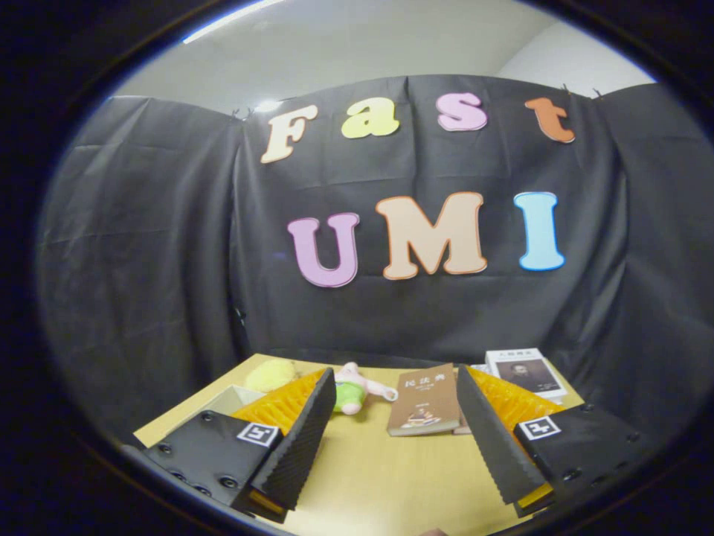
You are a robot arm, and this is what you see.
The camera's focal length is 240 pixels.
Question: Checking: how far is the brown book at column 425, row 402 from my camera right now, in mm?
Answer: Approx. 488mm

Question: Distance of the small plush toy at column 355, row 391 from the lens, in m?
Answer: Approx. 0.532m

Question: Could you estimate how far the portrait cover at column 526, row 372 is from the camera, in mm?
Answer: Approx. 441mm

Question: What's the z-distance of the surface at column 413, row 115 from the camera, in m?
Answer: Approx. 0.746m

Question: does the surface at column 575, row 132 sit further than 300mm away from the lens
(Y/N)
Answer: Y

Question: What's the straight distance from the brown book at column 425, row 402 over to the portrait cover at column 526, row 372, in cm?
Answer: Approx. 26.8cm

